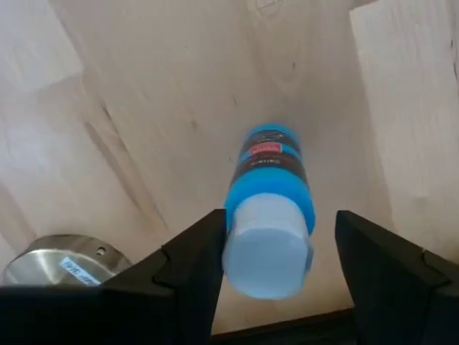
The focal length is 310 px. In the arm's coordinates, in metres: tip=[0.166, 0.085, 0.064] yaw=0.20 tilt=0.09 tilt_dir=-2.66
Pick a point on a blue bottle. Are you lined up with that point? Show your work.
Blue bottle: at (269, 187)
Spot straight below the gripper: (285, 223)
Gap right in the picture ≈ -0.006 m
Gap up in the picture ≈ 0.012 m
Picture right, in the arm's axes = (cos(yaw), sin(yaw)) = (cos(0.20), sin(0.20)) = (0.980, 0.199)
Picture up, in the arm's axes = (-sin(yaw), cos(yaw)) = (-0.199, 0.980)
Move = gap right × picture right + gap up × picture up = -0.006 × (0.980, 0.199) + 0.012 × (-0.199, 0.980) = (-0.008, 0.011) m
Goal = tip + move = (0.166, 0.085) + (-0.008, 0.011) = (0.158, 0.096) m
Distance to move = √((-0.008)² + 0.011²) = 0.014 m
Lined up (within 0.02 m)? 0.014 < 0.02, so yes
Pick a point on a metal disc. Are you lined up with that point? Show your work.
Metal disc: at (60, 264)
Spot straight below the gripper: (285, 223)
Gap right in the picture ≈ -0.148 m
Gap up in the picture ≈ -0.078 m
Picture right, in the arm's axes = (cos(yaw), sin(yaw)) = (cos(0.20), sin(0.20)) = (0.980, 0.199)
Picture up, in the arm's axes = (-sin(yaw), cos(yaw)) = (-0.199, 0.980)
Move = gap right × picture right + gap up × picture up = -0.148 × (0.980, 0.199) + (-0.078) × (-0.199, 0.980) = (-0.130, -0.106) m
Goal = tip + move = (0.166, 0.085) + (-0.130, -0.106) = (0.036, -0.021) m
Distance to move = √((-0.130)² + (-0.106)²) = 0.168 m
Lined up (within 0.02 m)? 0.168 ≥ 0.02, so no
